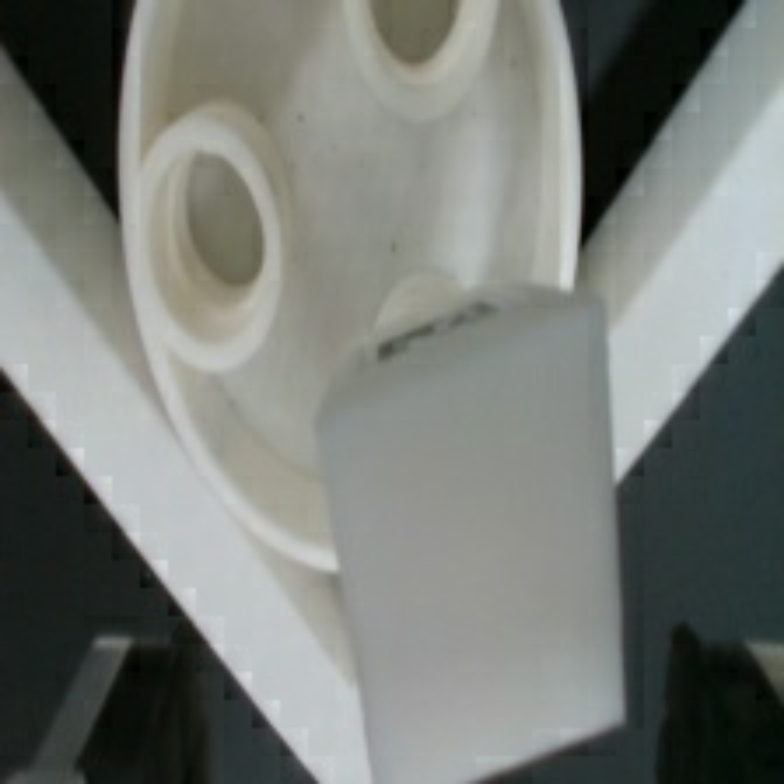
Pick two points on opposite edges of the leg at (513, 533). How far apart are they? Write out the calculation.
True size ≈ 3.6 cm
Endpoints: (336, 544), (612, 528)
Size in pixels = √((612 − 336)² + (544 − 528)²) = 276 px
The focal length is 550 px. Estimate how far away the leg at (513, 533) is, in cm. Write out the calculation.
Distance = focal length × true size / size in pixels = 550 × 3.6 / 276 = 7.2 cm
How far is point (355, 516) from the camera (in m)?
0.07
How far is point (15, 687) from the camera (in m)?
0.18
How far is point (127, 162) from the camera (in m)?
0.12
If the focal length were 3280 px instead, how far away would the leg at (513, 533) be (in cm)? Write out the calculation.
Distance = focal length × true size / size in pixels = 3280 × 3.6 / 276 = 42.8 cm
